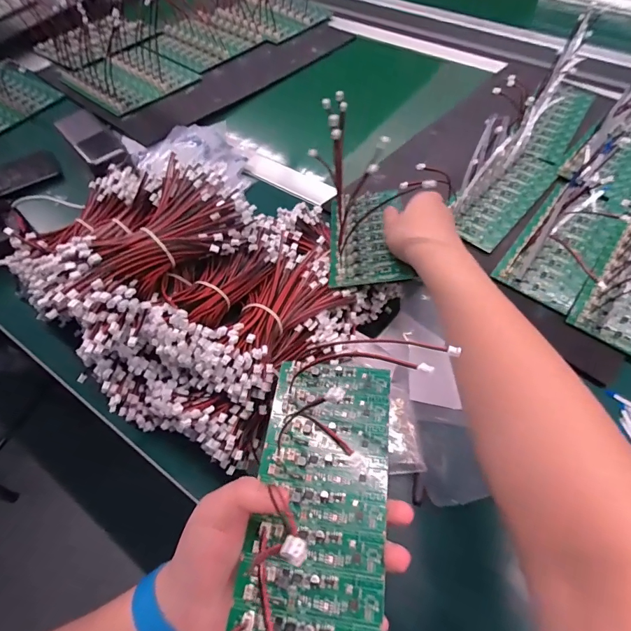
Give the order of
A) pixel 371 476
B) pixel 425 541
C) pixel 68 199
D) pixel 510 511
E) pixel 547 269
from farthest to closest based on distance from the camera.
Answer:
pixel 68 199
pixel 547 269
pixel 425 541
pixel 371 476
pixel 510 511

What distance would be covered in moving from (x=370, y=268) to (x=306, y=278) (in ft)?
0.20

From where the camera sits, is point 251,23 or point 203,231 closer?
point 203,231

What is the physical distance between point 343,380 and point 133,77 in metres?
0.64

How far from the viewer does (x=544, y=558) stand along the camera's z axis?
197mm

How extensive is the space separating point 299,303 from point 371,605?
0.22 m

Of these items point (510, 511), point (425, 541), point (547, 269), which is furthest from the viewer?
point (547, 269)

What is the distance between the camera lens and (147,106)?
616mm

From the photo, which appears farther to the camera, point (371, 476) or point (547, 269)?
point (547, 269)

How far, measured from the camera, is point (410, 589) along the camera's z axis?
32.0 cm

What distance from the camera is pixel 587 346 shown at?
15.17 inches

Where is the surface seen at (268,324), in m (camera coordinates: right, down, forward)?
(-0.040, 0.007, 0.332)

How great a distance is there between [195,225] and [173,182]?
0.05 metres

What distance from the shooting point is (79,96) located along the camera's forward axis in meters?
0.62

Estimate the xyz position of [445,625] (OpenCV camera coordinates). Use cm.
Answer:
(9.9, 23.6, 29.8)

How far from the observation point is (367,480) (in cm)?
25.0

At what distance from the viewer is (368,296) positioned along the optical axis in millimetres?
382

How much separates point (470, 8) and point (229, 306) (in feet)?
4.40

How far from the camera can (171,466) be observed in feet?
1.26

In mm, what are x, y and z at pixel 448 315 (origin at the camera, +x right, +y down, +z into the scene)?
(98, 0, 291)

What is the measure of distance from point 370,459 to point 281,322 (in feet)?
0.46

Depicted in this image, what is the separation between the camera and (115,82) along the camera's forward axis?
63.1 cm

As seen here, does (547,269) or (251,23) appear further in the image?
(251,23)
